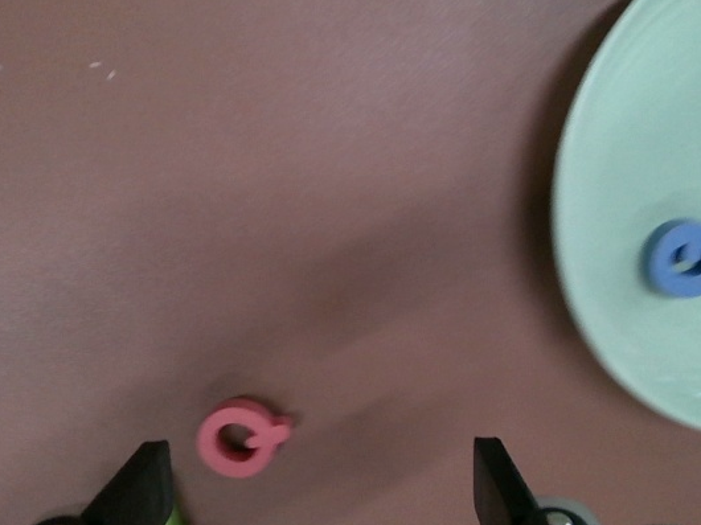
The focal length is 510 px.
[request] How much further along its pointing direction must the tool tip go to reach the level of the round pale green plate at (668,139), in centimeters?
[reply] 4.6 cm
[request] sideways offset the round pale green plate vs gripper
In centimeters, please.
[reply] Right: 13.4 cm
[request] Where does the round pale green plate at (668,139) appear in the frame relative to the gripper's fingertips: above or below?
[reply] Above
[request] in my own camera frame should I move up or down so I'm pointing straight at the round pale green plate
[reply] Up
